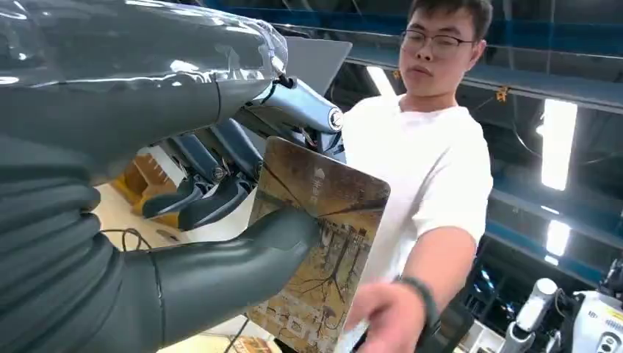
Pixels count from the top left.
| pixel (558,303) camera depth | 5.2 ft |
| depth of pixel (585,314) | 4.8 ft |
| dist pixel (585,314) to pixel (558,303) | 0.4 ft |
